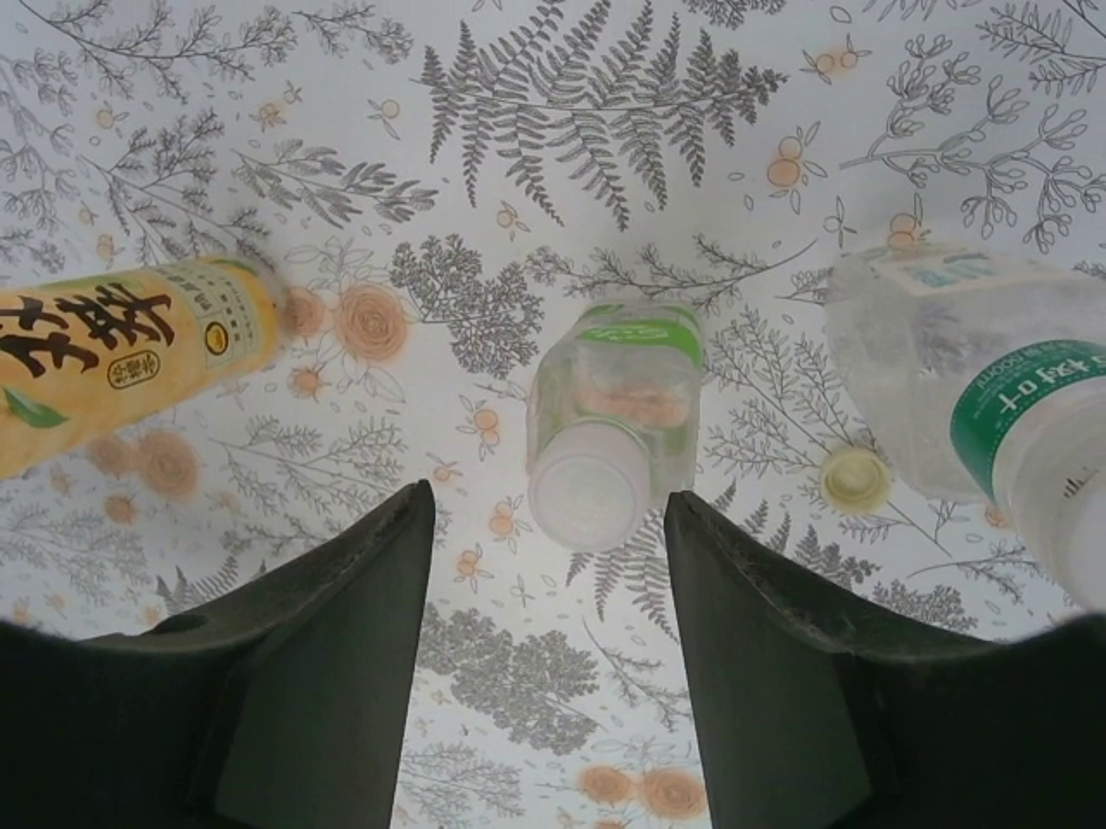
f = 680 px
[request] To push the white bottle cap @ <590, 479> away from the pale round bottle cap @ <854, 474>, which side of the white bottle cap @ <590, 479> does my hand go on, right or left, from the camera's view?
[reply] right
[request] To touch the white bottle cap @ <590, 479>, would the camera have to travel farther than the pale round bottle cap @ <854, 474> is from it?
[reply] no
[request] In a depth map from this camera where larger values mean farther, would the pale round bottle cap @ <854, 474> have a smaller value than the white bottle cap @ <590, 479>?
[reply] no
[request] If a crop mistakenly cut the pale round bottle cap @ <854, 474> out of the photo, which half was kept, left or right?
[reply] left
